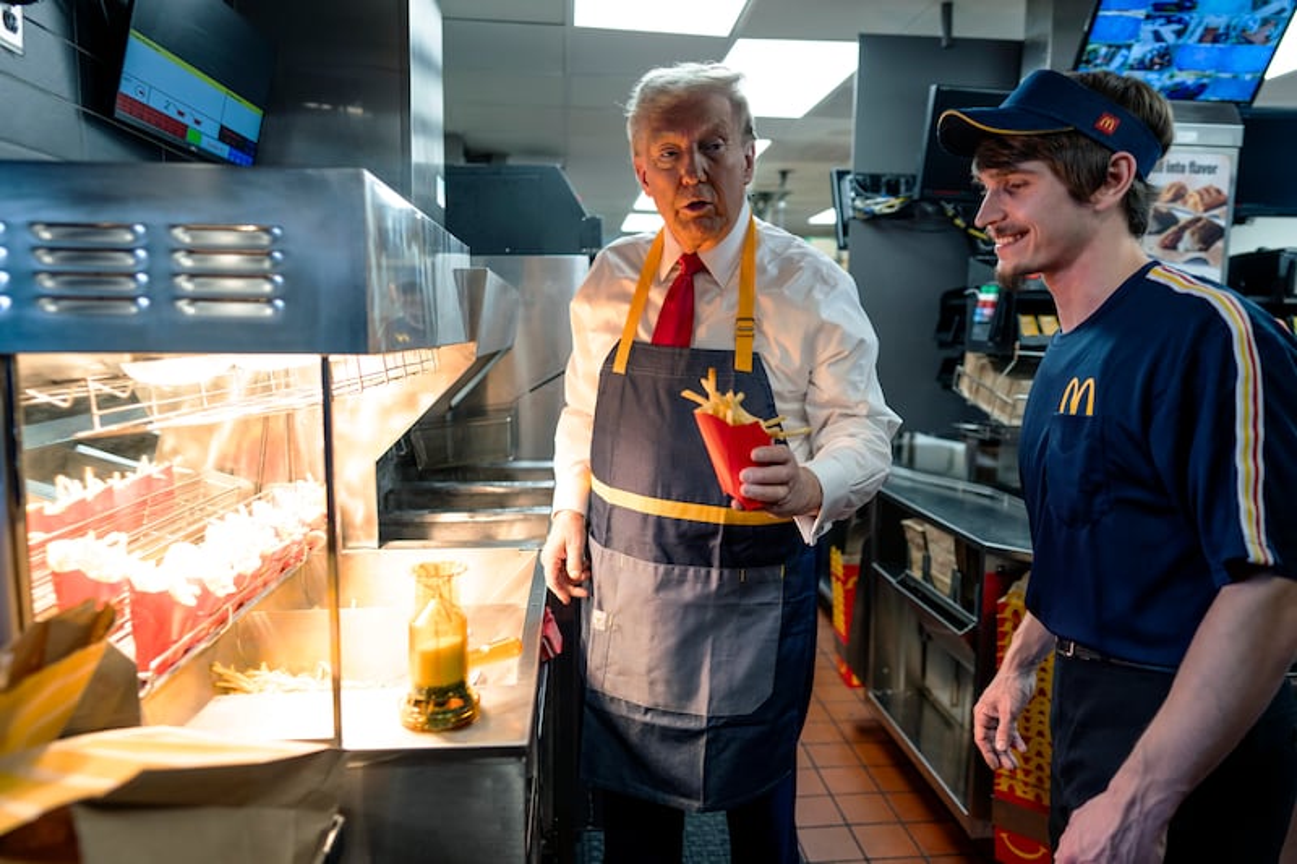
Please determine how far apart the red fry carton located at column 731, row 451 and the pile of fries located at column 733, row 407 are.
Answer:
I'd say 0.053 metres.
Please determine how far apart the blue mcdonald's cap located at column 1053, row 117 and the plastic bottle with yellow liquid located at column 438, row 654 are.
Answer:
I'd say 0.940 metres.
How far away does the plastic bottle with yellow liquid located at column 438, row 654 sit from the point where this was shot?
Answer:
The camera is 1.154 metres from the plastic bottle with yellow liquid located at column 438, row 654.
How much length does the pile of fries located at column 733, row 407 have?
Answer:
0.149 metres, roughly.
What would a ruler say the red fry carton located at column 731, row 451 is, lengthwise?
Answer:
0.113 metres end to end.
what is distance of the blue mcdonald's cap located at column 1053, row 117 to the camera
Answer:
It's 1.200 metres away.
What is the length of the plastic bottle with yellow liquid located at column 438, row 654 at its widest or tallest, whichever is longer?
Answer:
Looks like 0.190 metres.
